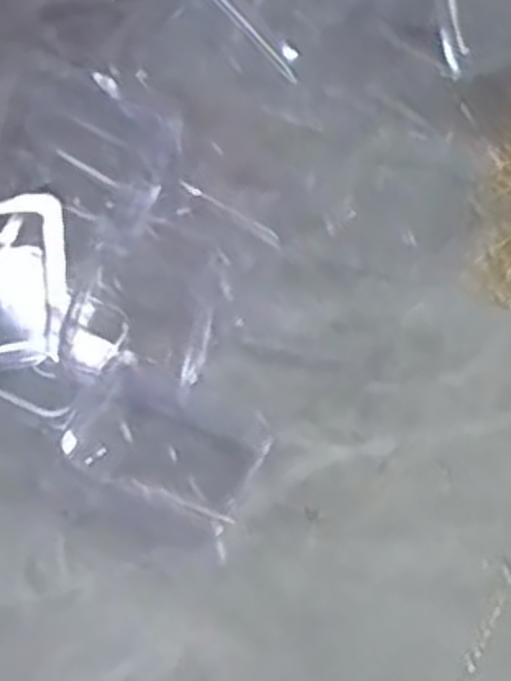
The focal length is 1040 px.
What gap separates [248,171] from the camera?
0.537 m

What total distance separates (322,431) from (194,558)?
0.084 m

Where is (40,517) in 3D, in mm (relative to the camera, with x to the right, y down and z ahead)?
(-90, 74, 427)

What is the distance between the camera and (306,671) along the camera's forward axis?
0.391 meters

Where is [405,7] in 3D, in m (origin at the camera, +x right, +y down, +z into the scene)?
(0.079, -0.176, 0.588)

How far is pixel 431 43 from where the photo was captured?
0.591 metres

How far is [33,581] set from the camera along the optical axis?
1.357 feet

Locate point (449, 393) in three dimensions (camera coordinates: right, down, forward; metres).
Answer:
(0.085, 0.024, 0.467)

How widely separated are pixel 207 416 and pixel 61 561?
0.297ft

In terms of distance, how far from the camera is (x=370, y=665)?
0.392 meters

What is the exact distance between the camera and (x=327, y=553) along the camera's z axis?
422mm

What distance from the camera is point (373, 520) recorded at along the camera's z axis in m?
0.430

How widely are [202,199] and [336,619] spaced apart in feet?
0.717

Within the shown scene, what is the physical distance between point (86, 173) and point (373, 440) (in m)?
0.207

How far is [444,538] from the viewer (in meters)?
0.424

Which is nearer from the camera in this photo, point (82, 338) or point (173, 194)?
point (82, 338)

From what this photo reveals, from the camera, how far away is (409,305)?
498 mm

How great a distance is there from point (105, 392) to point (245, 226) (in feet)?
0.385

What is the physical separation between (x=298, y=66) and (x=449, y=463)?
25.3 centimetres

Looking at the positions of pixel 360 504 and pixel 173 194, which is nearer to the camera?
pixel 360 504
